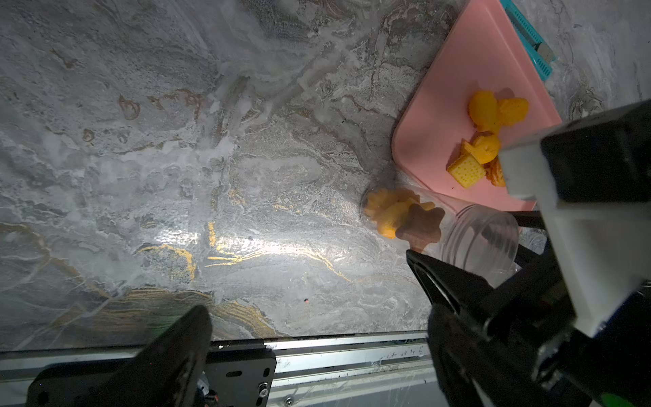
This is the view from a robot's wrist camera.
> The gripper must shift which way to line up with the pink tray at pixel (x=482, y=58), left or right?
Right
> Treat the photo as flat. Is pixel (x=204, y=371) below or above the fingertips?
Below
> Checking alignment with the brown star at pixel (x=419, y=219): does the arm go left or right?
Right
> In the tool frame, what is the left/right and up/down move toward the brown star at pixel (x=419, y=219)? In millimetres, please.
90 millimeters right, 26 millimeters down
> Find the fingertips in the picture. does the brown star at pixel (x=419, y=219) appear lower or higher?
Higher
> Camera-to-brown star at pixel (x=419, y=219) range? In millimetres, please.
208 millimeters
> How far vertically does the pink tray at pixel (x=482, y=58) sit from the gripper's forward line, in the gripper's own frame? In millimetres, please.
100 millimeters up
